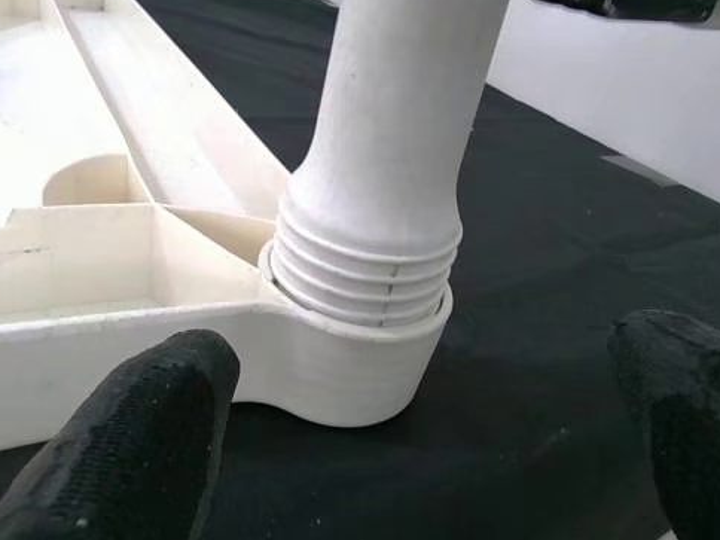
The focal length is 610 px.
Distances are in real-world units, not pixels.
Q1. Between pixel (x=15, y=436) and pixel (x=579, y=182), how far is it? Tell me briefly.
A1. approx 43.0 centimeters

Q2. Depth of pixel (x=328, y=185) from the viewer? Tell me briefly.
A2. Maybe 17.2 centimeters.

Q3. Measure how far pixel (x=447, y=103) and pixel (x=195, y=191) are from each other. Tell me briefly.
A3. I'd say 16.7 centimeters.

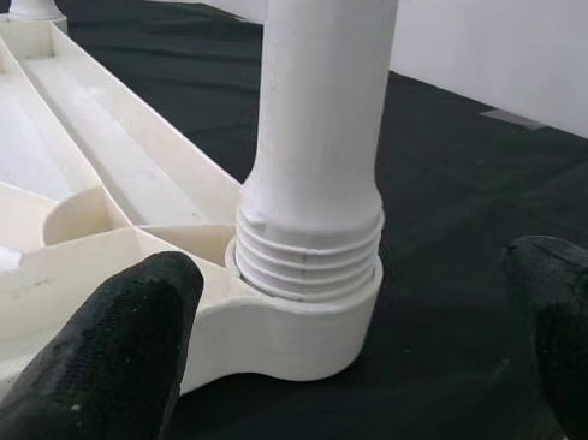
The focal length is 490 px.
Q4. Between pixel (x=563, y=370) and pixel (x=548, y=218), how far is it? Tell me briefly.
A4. approx 28.5 centimeters

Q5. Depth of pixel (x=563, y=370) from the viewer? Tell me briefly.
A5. Maybe 7.6 centimeters.

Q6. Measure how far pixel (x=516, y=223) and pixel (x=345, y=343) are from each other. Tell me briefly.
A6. I'd say 18.7 centimeters.

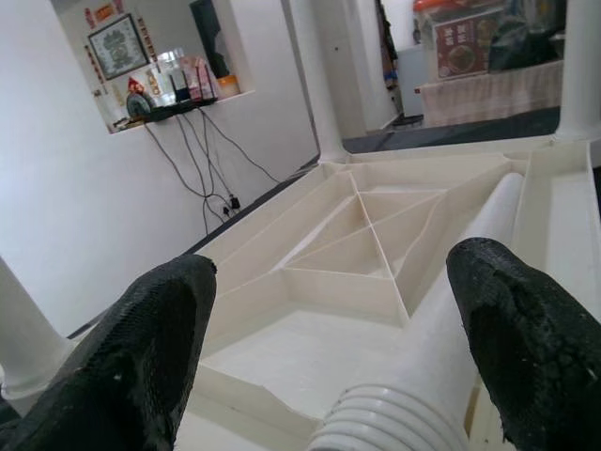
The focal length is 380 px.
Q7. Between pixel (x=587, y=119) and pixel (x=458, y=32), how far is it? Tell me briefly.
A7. approx 93.6 centimeters

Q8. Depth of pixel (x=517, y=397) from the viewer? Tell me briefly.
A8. Maybe 6.9 centimeters.

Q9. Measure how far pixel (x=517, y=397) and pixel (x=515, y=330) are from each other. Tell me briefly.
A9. I'd say 1.2 centimeters.

